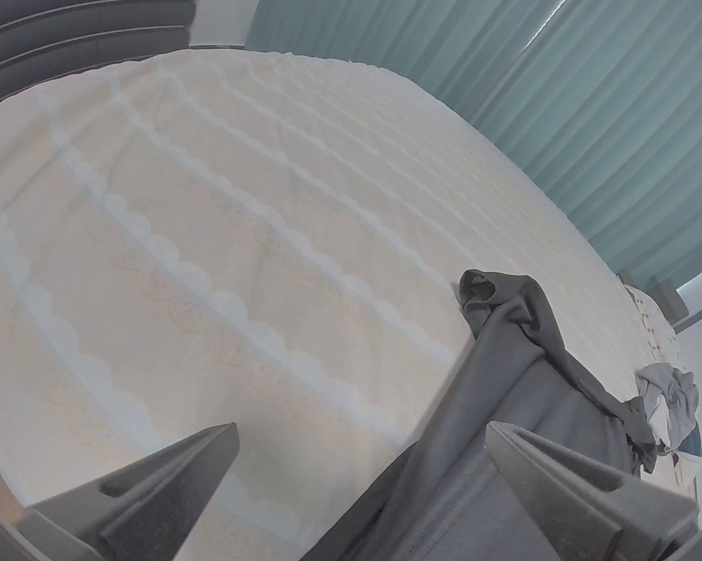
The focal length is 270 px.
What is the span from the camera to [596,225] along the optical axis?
1185mm

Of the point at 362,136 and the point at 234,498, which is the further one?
the point at 362,136

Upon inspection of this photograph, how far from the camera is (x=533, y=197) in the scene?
77.6 cm

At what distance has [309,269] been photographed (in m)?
0.194

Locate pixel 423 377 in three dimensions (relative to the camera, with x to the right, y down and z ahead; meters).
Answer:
(0.052, 0.070, 0.184)

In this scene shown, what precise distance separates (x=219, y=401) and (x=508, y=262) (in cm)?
38.5

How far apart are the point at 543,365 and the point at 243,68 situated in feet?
1.952

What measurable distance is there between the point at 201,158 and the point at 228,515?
0.850ft

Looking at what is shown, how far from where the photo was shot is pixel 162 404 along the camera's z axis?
10.7cm

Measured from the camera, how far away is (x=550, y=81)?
3.121 ft

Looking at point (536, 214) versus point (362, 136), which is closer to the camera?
point (362, 136)

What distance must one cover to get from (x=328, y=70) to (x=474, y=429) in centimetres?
72.9

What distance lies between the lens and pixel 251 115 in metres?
0.287

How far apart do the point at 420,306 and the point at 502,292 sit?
0.089 metres

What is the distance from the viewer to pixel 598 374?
1.051ft

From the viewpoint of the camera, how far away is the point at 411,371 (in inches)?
7.16

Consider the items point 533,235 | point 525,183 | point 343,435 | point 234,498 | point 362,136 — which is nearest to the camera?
point 234,498

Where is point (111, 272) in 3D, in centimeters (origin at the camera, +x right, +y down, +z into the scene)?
(-14.1, -0.7, 12.7)

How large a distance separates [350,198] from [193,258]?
16.1 centimetres

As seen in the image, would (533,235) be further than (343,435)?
Yes

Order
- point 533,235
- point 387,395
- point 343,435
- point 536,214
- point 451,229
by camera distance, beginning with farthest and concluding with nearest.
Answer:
point 536,214 → point 533,235 → point 451,229 → point 387,395 → point 343,435

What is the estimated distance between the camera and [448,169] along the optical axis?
46.3 centimetres

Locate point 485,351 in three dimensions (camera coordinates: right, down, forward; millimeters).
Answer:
(110, 57, 202)
